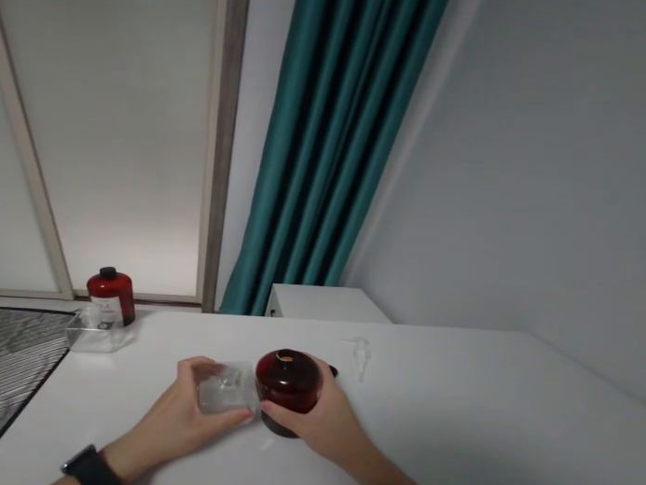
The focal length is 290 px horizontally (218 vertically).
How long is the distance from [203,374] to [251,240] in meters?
0.966

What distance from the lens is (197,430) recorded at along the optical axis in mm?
259

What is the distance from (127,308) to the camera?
43.9 cm

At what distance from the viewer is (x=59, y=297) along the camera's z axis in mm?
1408

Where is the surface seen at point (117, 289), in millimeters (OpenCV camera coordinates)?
(-343, 106, 417)

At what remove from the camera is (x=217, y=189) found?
1.193m

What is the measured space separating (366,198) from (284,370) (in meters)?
1.023

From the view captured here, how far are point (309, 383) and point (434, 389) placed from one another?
266mm

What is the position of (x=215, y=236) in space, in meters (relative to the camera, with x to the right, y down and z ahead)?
(-0.493, -0.042, 1.295)

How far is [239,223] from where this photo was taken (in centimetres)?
122.6

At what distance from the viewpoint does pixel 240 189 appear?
3.816 ft

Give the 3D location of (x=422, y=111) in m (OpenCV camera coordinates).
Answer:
(0.307, -0.590, 1.218)

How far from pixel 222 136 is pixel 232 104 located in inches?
5.34

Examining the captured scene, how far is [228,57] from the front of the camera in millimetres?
966

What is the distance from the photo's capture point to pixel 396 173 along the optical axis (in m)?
1.319

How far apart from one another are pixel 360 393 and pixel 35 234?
171.1 cm

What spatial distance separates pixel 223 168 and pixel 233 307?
88.1 centimetres

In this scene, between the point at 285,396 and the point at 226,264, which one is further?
the point at 226,264

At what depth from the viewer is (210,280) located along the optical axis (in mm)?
1420
